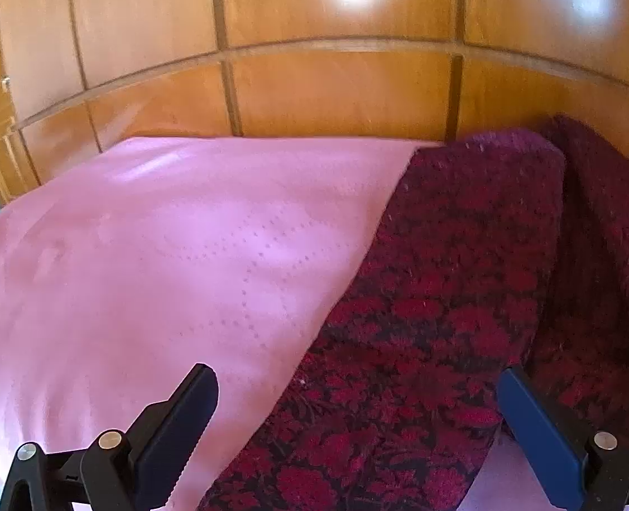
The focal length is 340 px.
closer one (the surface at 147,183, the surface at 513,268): the surface at 513,268
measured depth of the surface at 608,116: 36.6 centimeters
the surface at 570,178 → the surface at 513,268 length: 19.9 centimeters
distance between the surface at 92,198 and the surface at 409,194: 42.7 centimeters
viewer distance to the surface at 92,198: 41.4 centimeters
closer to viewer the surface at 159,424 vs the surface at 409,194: the surface at 159,424
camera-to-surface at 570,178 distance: 26.5 centimeters
